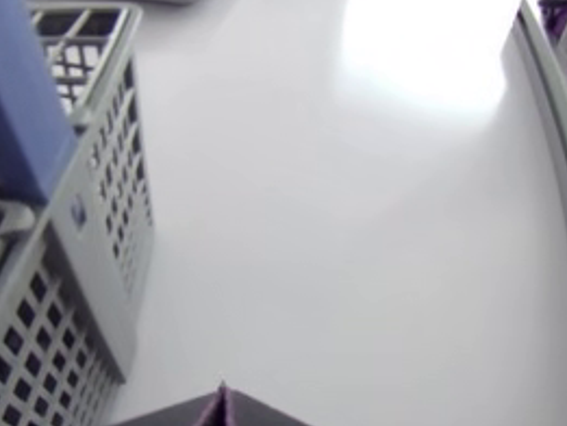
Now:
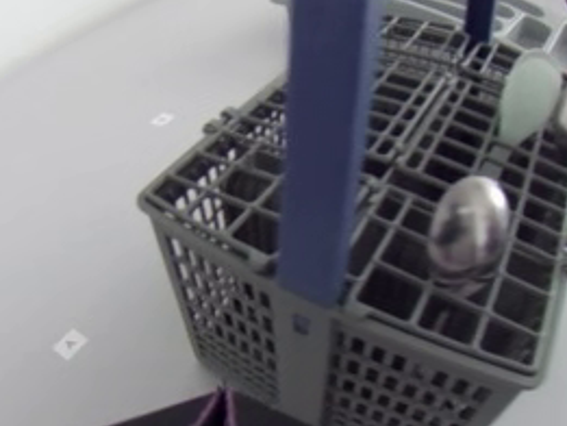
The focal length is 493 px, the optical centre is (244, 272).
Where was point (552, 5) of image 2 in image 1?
out of view
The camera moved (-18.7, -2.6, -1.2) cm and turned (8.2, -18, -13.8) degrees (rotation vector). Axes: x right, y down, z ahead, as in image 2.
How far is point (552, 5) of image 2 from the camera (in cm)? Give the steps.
Match in image 1: out of view, so can't triangulate
Depth by eye ≈ 63.4 cm
